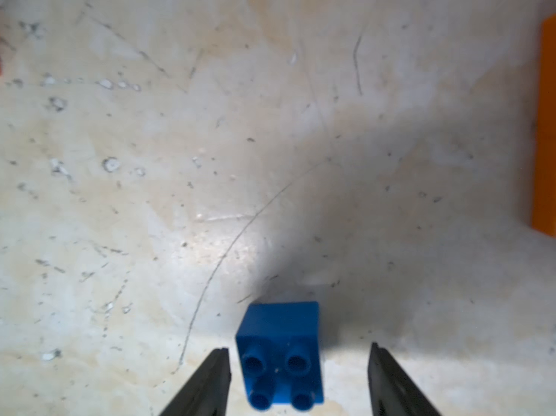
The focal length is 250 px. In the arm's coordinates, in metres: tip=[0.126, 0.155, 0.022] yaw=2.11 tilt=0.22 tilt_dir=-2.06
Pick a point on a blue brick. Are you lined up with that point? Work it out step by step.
Blue brick: at (280, 356)
Where the gripper would land: (291, 363)
Offset right in the picture ≈ -0.003 m
Offset up in the picture ≈ 0.009 m
Picture right, in the arm's axes = (cos(yaw), sin(yaw)) = (cos(2.11), sin(2.11)) = (-0.513, 0.858)
Picture up, in the arm's axes = (-sin(yaw), cos(yaw)) = (-0.858, -0.513)
Move = offset right × picture right + offset up × picture up = -0.003 × (-0.513, 0.858) + 0.009 × (-0.858, -0.513) = (-0.006, -0.007) m
Goal = tip + move = (0.126, 0.155) + (-0.006, -0.007) = (0.120, 0.148) m
Distance to move = √((-0.006)² + (-0.007)²) = 0.009 m
Lined up (within 0.02 m)? 0.009 < 0.02, so yes
